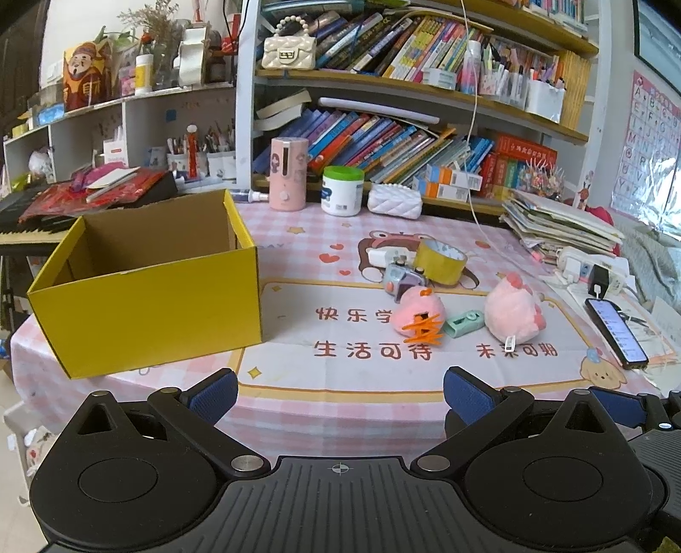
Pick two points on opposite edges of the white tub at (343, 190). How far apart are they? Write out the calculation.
Physical span ≈ 9.4 cm
Opposite edges: (320, 189), (362, 193)
Apparent span = sqrt((362 - 320)^2 + (193 - 189)^2) = 42 px
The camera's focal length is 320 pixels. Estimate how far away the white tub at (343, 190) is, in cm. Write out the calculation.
Distance = focal length * physical span / apparent span = 320 * 9.4 / 42 = 71.6 cm
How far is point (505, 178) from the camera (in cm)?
84.0
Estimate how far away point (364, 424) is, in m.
0.28
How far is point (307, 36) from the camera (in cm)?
55.0
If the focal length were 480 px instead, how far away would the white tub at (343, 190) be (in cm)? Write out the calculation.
Distance = focal length * physical span / apparent span = 480 * 9.4 / 42 = 107.4 cm
